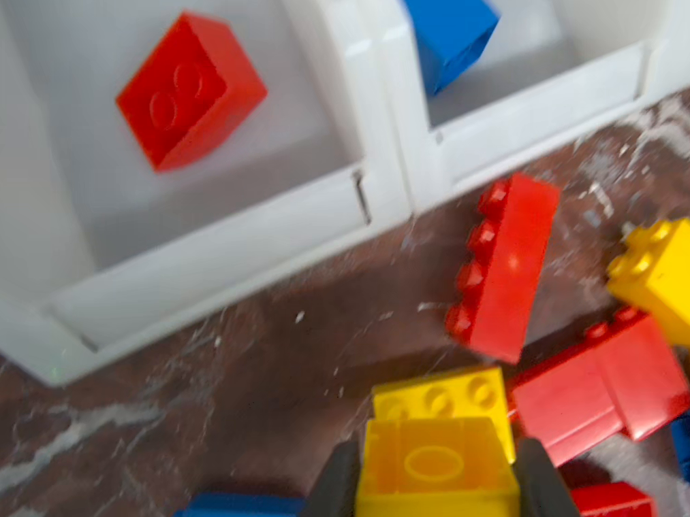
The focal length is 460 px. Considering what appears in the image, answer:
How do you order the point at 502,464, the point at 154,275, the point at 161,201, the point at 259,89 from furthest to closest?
the point at 161,201, the point at 259,89, the point at 154,275, the point at 502,464

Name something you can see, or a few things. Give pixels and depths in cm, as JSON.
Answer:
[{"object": "containers", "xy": [383, 33], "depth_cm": 11.9}, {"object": "red brick", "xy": [189, 89], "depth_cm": 17.3}, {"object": "blue brick", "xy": [447, 11], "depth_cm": 16.5}]

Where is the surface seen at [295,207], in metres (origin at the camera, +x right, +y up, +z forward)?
(-0.014, 0.016, 0.152)

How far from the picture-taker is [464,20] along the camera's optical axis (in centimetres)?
16.5

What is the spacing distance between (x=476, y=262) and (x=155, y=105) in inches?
5.16

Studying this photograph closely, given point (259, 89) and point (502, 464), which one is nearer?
point (502, 464)

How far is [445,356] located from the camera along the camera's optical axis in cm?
19.1

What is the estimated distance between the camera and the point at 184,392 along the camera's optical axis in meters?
0.193

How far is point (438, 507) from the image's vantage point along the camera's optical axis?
81 mm

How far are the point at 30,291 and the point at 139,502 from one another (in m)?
0.083

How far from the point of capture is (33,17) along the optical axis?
20.1cm

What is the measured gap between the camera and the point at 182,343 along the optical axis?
194mm

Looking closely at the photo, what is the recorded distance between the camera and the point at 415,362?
0.627 feet

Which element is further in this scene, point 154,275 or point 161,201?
point 161,201

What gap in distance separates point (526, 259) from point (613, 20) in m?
0.104

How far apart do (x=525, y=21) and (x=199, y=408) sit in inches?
8.19

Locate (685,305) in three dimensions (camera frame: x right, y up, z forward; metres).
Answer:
(0.132, -0.018, 0.158)

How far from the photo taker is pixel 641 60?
0.507ft
